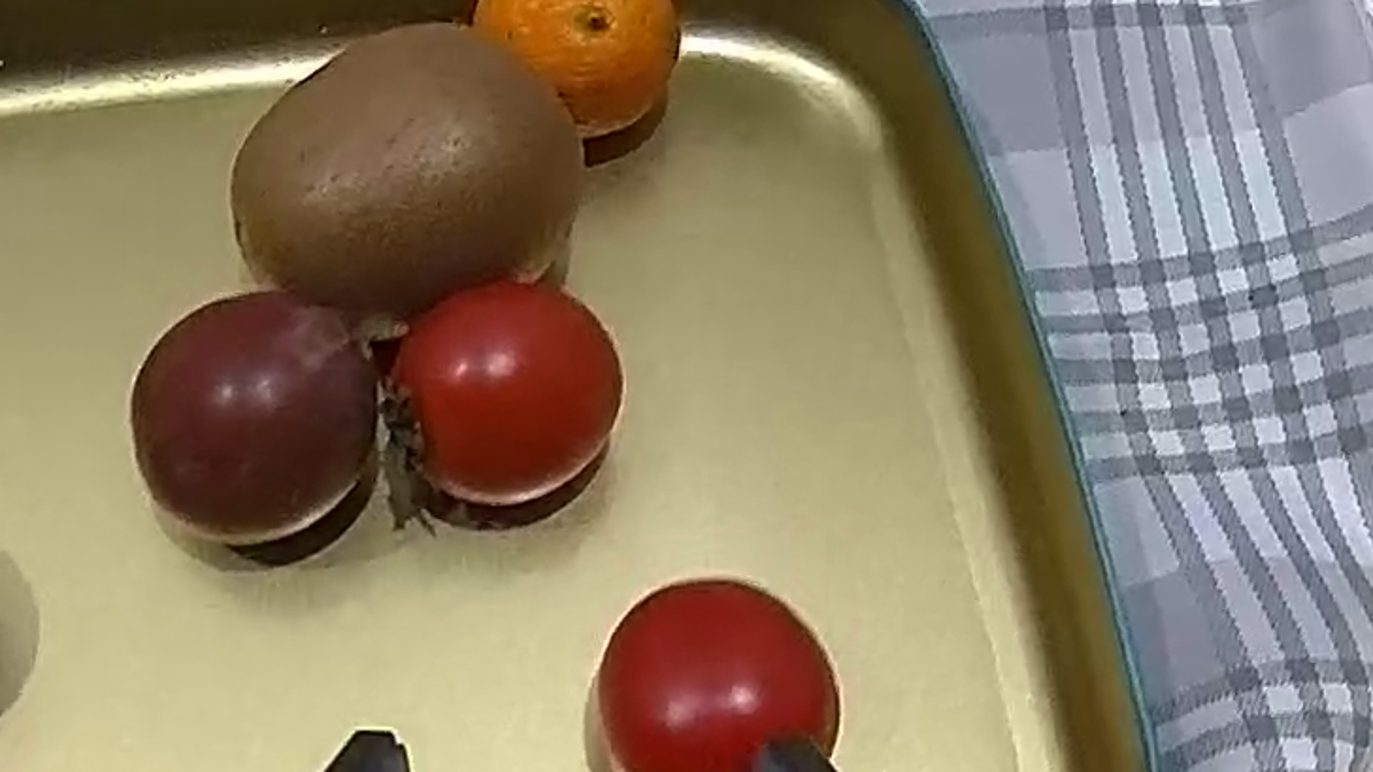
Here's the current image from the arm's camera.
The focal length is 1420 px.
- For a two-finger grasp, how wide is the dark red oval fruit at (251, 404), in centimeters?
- Approx. 4.0 cm
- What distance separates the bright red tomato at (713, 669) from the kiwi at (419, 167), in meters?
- Approx. 0.089 m
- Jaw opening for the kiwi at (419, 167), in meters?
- Approx. 0.057 m
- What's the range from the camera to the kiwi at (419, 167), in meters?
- Approx. 0.218 m
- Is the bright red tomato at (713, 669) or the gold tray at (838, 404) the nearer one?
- The bright red tomato
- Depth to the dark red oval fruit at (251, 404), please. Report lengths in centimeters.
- Approx. 20.8 cm
